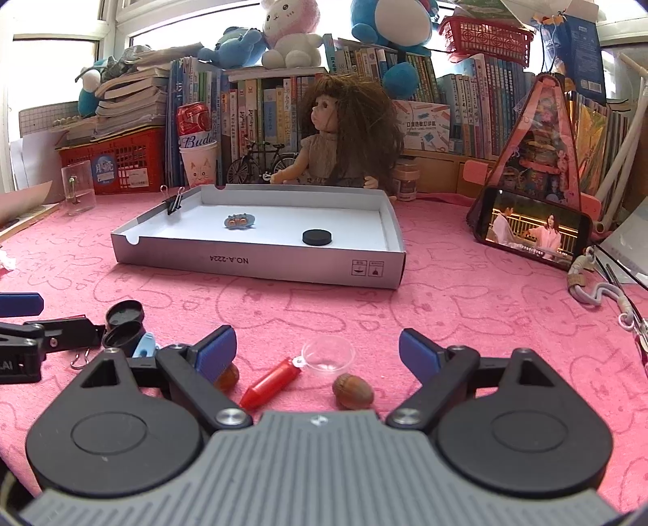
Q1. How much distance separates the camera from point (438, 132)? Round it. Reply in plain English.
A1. About 52 cm from the camera.

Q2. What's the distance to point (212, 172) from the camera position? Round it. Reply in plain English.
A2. Close to 57 cm.

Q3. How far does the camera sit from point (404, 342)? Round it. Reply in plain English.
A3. 12 cm or so.

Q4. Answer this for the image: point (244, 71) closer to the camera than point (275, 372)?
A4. no

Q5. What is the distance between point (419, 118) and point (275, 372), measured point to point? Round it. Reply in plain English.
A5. Somewhere around 53 cm.

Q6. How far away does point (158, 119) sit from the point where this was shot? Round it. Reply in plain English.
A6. That's 55 cm.

